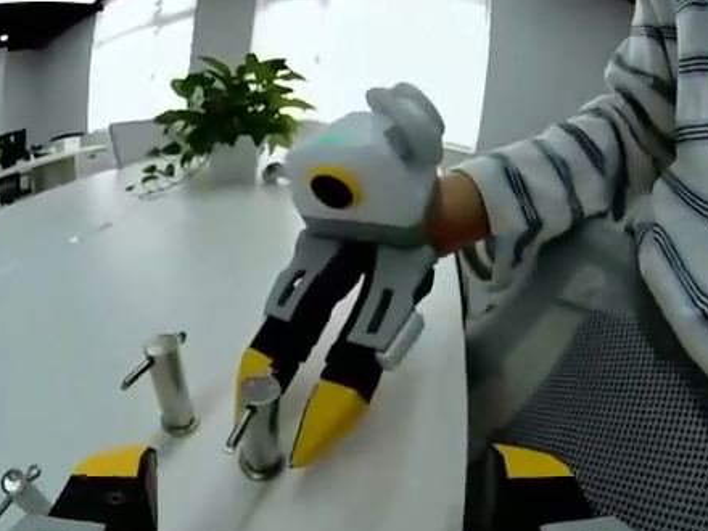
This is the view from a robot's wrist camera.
Q1. Give the depth of the potted plant located at (229, 105) relative to the camera. In inches, please. Number only.
A1. 29.6

Q2. what is the distance from camera to the point at (147, 116) minus the distance to the point at (531, 237)
In inches, please. Number only.
A2. 101.4

Q3. Which of the two, the point at (300, 399) or the point at (234, 28), is further from the camera?
A3. point at (234, 28)

Q4. Say the depth of the point at (213, 258). In inches, please. Number only.
A4. 15.9

